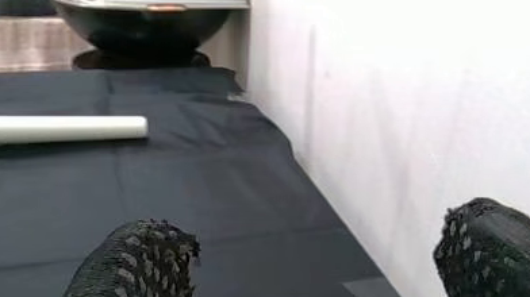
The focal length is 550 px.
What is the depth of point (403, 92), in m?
0.493
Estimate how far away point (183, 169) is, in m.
0.619
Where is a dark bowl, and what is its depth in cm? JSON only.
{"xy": [129, 29], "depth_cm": 101.0}
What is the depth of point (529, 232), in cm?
7.9
